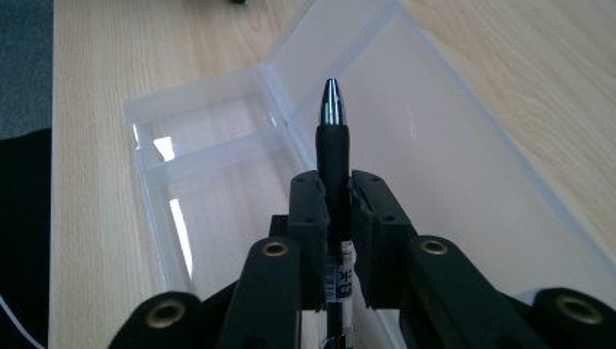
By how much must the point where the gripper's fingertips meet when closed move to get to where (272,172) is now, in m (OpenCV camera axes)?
(-0.027, -0.010, 0.053)

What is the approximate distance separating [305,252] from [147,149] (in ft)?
0.420

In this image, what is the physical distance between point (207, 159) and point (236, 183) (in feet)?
0.063

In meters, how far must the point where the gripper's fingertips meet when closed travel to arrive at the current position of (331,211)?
0.016

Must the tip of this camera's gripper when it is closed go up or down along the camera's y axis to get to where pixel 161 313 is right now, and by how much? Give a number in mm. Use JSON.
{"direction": "down", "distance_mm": 17}

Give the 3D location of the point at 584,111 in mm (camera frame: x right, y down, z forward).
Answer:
(176, -41, 198)

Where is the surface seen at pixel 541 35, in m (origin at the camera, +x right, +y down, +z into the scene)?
(0.170, -0.101, 0.227)

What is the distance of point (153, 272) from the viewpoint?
0.140 m

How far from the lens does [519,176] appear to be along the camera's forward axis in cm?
17.4

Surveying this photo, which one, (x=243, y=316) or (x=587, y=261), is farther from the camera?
(x=587, y=261)

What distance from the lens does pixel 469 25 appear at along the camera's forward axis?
0.744 ft

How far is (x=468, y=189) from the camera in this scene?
0.169 meters

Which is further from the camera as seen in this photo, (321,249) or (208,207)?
(208,207)

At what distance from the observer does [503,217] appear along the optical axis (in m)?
0.163

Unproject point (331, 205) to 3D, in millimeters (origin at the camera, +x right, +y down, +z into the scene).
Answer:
(8, 9, 96)

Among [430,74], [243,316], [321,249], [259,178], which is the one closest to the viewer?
[243,316]

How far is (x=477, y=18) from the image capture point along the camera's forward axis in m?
0.231

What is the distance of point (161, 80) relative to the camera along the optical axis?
0.613ft

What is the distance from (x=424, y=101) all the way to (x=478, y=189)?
0.204 ft

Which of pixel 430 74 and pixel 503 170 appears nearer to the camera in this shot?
pixel 503 170

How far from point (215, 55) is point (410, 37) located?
133 mm

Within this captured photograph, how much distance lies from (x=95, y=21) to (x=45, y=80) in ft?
3.495

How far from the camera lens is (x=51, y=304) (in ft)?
0.433

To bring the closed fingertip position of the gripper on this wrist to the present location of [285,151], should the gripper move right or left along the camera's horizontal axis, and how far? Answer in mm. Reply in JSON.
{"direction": "left", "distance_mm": 21}

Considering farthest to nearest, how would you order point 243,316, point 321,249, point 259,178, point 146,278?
point 259,178
point 146,278
point 321,249
point 243,316

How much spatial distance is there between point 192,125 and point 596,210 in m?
0.223

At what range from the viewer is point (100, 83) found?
0.183 meters
